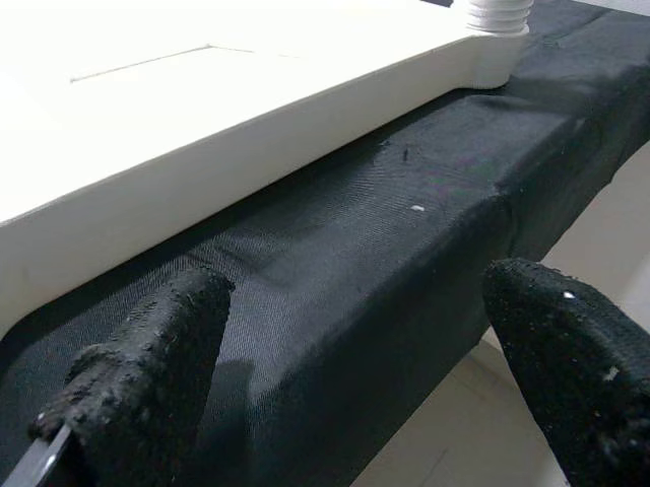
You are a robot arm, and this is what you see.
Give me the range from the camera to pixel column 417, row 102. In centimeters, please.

The z-distance from the camera to pixel column 417, row 102 is 25.5 centimeters.

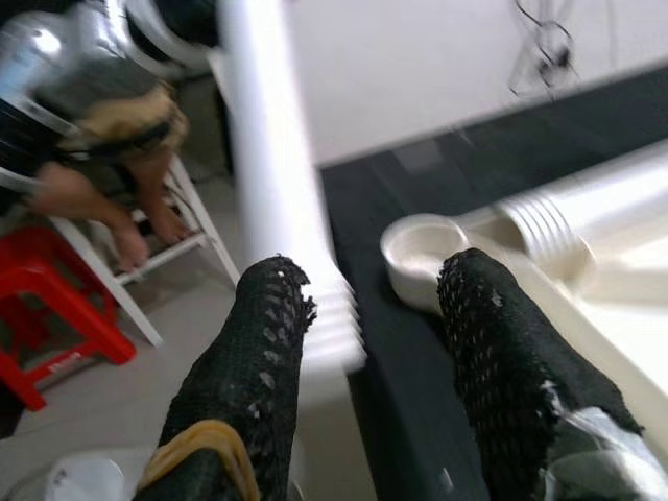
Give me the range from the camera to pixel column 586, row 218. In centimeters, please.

The z-distance from the camera to pixel column 586, row 218 is 25.0 centimeters.

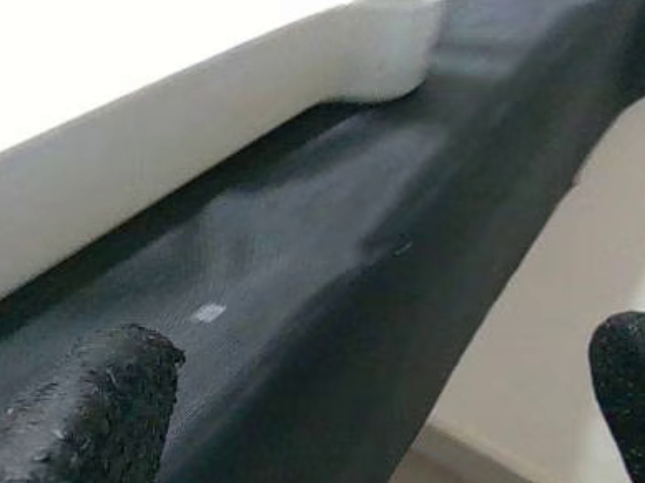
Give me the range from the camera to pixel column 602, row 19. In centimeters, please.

The z-distance from the camera to pixel column 602, row 19 is 36.2 centimeters.

